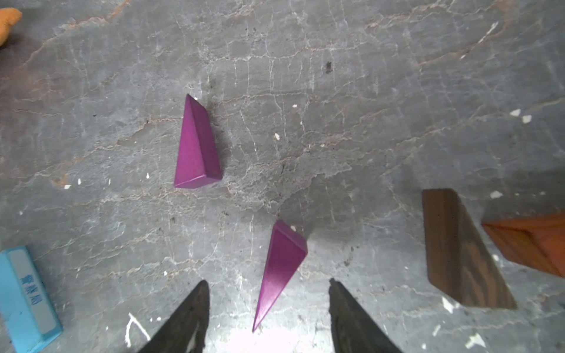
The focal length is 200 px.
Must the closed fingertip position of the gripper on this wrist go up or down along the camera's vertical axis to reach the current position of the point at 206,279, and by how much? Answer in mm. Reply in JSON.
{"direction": "down", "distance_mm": 25}

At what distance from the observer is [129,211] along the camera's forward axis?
6.75 inches

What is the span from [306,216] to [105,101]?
0.206m

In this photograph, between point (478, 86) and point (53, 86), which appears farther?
point (53, 86)

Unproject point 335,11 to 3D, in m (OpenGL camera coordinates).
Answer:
(0.051, 0.125, -0.160)

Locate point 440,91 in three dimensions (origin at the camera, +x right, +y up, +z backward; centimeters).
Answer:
(12.3, 5.8, -14.4)

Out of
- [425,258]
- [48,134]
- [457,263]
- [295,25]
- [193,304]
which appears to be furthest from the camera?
[48,134]

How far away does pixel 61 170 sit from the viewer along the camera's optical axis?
18.5cm

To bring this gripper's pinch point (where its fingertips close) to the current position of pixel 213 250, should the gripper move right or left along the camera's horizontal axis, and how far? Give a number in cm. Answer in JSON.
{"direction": "left", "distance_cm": 4.8}

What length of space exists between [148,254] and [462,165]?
24.7 centimetres

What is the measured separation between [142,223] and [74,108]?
0.126m

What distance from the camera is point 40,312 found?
0.547 ft

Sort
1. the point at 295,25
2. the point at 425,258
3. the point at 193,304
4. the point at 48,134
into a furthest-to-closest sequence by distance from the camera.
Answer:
the point at 48,134 > the point at 295,25 > the point at 425,258 > the point at 193,304

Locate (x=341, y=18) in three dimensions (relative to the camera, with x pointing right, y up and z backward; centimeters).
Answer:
(5.6, 11.8, -15.9)

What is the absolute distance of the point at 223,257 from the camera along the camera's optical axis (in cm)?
15.6

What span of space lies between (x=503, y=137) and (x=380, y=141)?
80 mm

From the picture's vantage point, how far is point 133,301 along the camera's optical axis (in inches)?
6.46

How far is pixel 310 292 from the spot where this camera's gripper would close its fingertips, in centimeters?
6.4

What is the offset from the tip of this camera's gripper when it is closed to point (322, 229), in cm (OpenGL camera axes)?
(3.6, 1.4, -5.3)

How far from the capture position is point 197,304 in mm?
78

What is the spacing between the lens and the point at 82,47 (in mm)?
193

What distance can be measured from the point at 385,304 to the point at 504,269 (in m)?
0.080

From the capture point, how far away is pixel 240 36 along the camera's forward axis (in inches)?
6.69

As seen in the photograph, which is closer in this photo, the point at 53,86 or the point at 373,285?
the point at 373,285

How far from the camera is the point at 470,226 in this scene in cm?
11.0

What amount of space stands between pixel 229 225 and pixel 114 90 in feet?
0.525

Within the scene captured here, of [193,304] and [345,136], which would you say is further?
[345,136]
